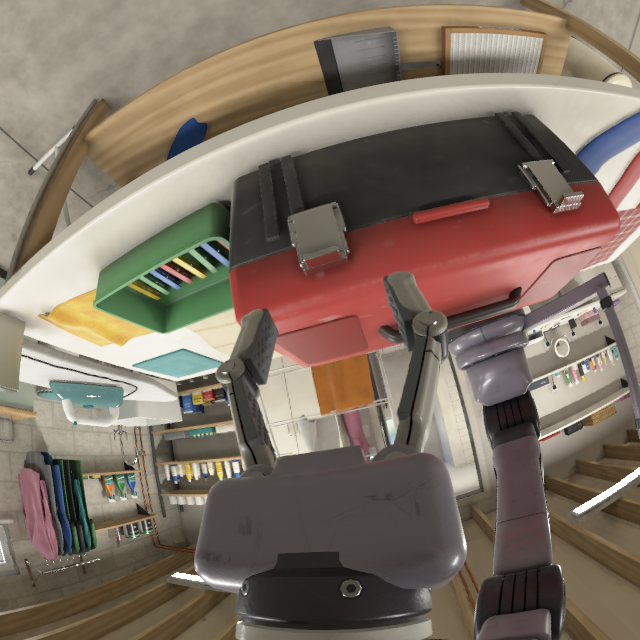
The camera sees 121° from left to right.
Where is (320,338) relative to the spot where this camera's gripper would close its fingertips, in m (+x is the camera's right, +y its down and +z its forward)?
(-0.003, 0.017, 0.163)

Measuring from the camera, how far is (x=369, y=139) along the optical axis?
27.5 cm

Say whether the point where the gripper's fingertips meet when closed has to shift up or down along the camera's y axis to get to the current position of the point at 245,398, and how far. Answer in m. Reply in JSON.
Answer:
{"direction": "down", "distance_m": 0.025}

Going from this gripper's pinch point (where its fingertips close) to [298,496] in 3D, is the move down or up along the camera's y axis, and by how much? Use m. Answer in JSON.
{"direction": "down", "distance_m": 0.034}

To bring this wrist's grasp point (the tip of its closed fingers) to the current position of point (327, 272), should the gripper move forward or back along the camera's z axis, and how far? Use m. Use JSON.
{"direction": "forward", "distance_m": 0.101}

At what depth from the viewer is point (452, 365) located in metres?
2.74

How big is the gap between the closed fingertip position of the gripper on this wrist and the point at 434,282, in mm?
133

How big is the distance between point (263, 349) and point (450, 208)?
18.7 centimetres

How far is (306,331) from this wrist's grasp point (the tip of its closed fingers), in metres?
0.14

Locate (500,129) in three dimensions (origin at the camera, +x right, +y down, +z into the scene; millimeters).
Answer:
(197, -208, 245)

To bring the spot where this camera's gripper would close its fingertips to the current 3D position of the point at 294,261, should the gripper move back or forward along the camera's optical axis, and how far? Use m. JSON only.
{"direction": "forward", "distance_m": 0.110}

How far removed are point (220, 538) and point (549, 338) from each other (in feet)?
11.32

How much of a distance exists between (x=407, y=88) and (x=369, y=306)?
22.8 cm

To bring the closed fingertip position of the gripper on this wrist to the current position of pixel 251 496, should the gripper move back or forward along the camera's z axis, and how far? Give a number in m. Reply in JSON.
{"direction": "back", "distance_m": 0.075}

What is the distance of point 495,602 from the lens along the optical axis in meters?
0.14

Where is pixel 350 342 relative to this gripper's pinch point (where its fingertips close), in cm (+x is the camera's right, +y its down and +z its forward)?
(2.9, 2.4, 19.7)

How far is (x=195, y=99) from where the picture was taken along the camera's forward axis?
65.0 cm

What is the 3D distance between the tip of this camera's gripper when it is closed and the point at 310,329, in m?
0.13

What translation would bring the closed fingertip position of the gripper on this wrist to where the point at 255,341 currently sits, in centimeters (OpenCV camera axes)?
(-3.0, 0.8, -1.0)

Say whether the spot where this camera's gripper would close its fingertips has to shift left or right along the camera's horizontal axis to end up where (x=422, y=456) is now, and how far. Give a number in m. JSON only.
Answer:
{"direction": "right", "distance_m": 0.016}
